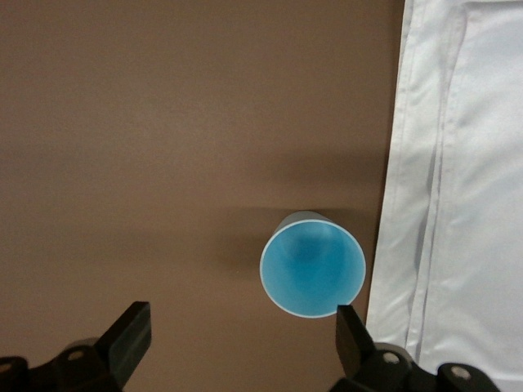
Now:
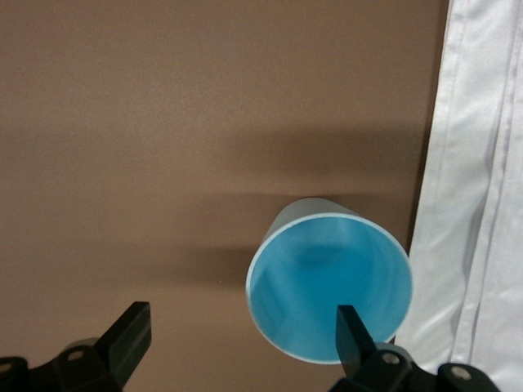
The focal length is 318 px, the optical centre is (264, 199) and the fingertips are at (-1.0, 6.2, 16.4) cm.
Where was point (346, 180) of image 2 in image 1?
[329, 197]
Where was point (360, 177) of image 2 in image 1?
[339, 196]
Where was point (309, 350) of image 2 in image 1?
[302, 311]
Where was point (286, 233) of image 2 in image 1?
[286, 232]
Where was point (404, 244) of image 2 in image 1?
[369, 246]
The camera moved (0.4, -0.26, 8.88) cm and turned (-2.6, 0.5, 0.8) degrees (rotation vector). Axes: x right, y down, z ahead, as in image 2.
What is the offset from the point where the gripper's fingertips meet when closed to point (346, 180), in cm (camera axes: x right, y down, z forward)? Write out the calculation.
In image 1: (329, 197)
Lens distortion: small
Corrected for the turn = (329, 197) rotated by (2.6, -0.5, -0.8) degrees = (326, 182)
Disparity in x = 326 − 346 = -20 px
Pixels from centre = 326 − 264 = 62 px
Depth = (focal length × move right − pixels from centre × move ahead) / disparity = (318 × 0.4 − 62 × 8.88) / (-20) = (127.2 − 550.56) / (-20) = -423.36 / (-20) = 21.2 cm
Right of the camera = (x − centre x) × depth / focal length = (346 − 264) × 21.2 / 318 = 5.5 cm
Down from the camera = (y − centre y) × depth / focal length = (180 − 199) × 21.2 / 318 = -1.3 cm
From the fingertips = (right, down, depth) − fingertips = (5.5, -1.3, 21.2) − (-1.0, 6.2, 16.4) = (6.5, -7.5, 4.8) cm
Would closing now pinch that exact spot? no
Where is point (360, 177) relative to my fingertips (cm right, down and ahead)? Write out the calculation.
In image 1: (339, 196)
Lens distortion: small
Corrected for the turn = (339, 196) rotated by (2.6, -0.5, -0.8) degrees = (336, 181)
Disparity in x = 336 − 360 = -24 px
Pixels from centre = 336 − 264 = 72 px
Depth = (focal length × move right − pixels from centre × move ahead) / disparity = (318 × 0.4 − 72 × 8.88) / (-24) = (127.2 − 639.36) / (-24) = -512.16 / (-24) = 21.3 cm
Right of the camera = (x − centre x) × depth / focal length = (360 − 264) × 21.3 / 318 = 6.4 cm
Down from the camera = (y − centre y) × depth / focal length = (177 − 199) × 21.3 / 318 = -1.5 cm
From the fingertips = (right, down, depth) − fingertips = (6.4, -1.5, 21.3) − (-1.0, 6.2, 16.4) = (7.4, -7.7, 4.9) cm
Would closing now pinch that exact spot? no
